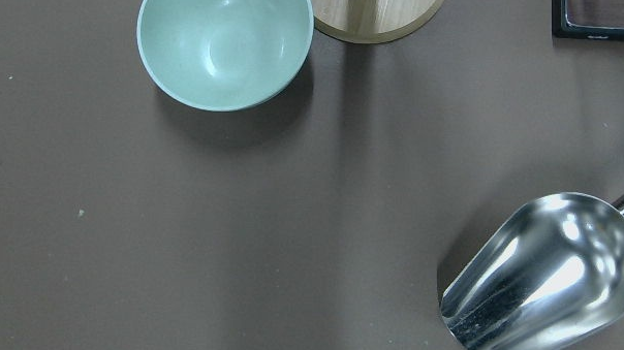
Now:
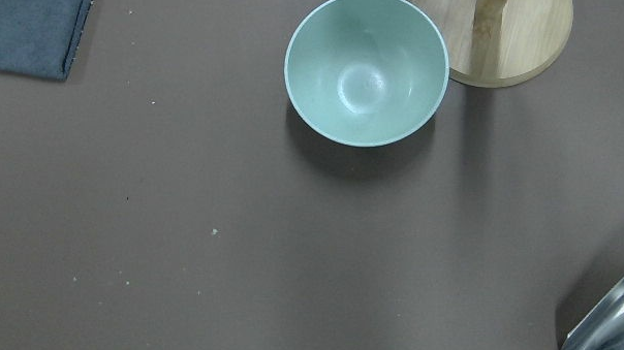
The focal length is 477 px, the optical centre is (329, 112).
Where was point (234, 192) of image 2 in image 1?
[100, 170]
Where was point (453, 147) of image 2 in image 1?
[332, 107]
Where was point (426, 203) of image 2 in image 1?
[304, 168]
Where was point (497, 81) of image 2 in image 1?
[376, 36]
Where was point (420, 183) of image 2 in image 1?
[299, 147]
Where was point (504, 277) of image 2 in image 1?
[385, 238]
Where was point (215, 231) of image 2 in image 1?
[81, 212]
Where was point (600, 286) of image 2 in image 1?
[481, 241]
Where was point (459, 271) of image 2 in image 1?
[339, 235]
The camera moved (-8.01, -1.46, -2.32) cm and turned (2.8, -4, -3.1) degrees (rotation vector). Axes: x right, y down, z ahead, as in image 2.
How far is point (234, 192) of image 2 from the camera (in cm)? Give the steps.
Same point in image 1: (100, 170)
Lens distortion: small
Without the rotation = (100, 170) rotated by (-2.8, 4, 3.1) degrees = (135, 180)
Parallax in x = 135 - 234 = -99 px
Pixels from centre = 135 - 329 = -194 px
Depth = (focal length * move right - pixels from centre * move ahead) / parallax = (477 * (-8.01) - (-194) * (-2.32)) / (-99) = (-3820.77 - 450.08) / (-99) = -4270.85 / (-99) = 43.1 cm
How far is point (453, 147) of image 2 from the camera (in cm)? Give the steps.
Same point in image 1: (332, 107)
Lens distortion: small
Without the rotation = (332, 107) rotated by (-2.8, 4, 3.1) degrees = (365, 131)
Parallax in x = 365 - 453 = -88 px
Pixels from centre = 365 - 329 = 36 px
Depth = (focal length * move right - pixels from centre * move ahead) / parallax = (477 * (-8.01) - 36 * (-2.32)) / (-88) = (-3820.77 - (-83.52)) / (-88) = -3737.25 / (-88) = 42.5 cm
